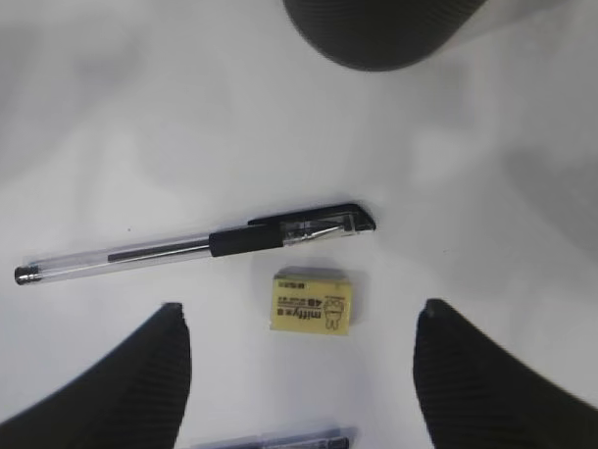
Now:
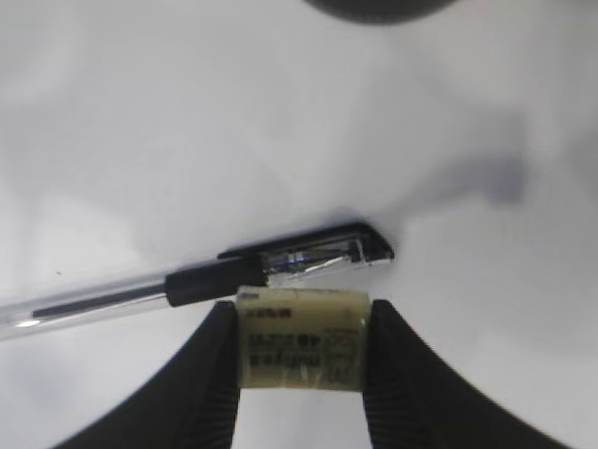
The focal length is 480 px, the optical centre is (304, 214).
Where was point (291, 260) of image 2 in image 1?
[301, 227]
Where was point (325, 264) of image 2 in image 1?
[326, 230]
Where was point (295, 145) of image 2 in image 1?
[309, 145]
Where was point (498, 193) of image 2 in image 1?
[452, 187]
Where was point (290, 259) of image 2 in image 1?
[301, 226]
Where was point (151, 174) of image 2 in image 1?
[205, 160]
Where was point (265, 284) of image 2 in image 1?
[281, 243]
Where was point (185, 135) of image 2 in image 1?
[232, 133]
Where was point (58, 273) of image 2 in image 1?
[130, 228]
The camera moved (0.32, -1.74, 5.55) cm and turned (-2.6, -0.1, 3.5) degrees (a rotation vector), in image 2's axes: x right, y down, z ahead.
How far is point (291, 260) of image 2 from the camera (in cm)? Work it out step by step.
Match in image 1: (301, 227)
Lens distortion: small
Without the rotation = (301, 227) rotated by (2.6, 0.1, -3.5) degrees = (302, 205)
Disparity in y = 205 − 260 = -55 px
Pixels from centre = 205 − 214 = -9 px
Depth = (focal length × move down − pixels from centre × move ahead) ÷ disparity = (480 × (-1.74) − (-9) × 5.55) ÷ (-55) = (-835.2 − (-49.95)) ÷ (-55) = -785.25 ÷ (-55) = 14.3 cm
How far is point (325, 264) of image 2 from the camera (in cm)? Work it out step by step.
Match in image 1: (326, 230)
Lens distortion: small
Without the rotation = (326, 230) rotated by (2.6, 0.1, -3.5) degrees = (327, 207)
Disparity in y = 207 − 264 = -57 px
Pixels from centre = 207 − 214 = -7 px
Depth = (focal length × move down − pixels from centre × move ahead) ÷ disparity = (480 × (-1.74) − (-7) × 5.55) ÷ (-57) = (-835.2 − (-38.85)) ÷ (-57) = -796.35 ÷ (-57) = 14.0 cm
